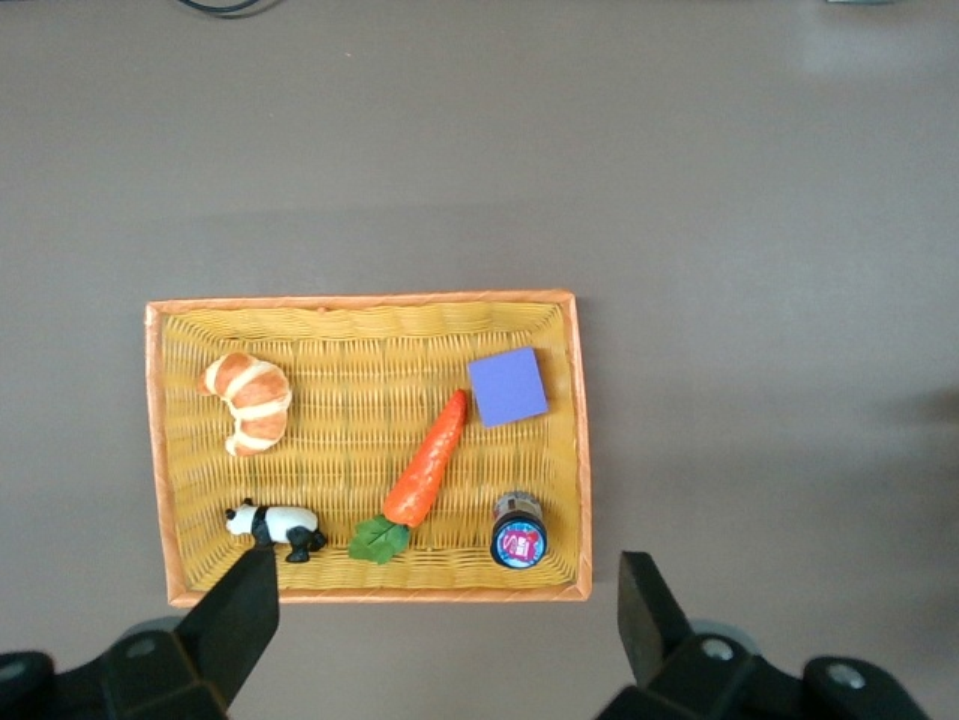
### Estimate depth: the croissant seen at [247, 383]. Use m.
Its depth is about 0.539 m.

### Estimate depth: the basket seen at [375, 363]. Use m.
Its depth is about 0.584 m.

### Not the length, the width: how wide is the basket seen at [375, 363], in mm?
My estimate is 276 mm.

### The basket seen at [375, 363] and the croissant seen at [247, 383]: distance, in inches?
Around 4.8 in, point to point.

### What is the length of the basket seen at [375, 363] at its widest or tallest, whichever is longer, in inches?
15.6 in.

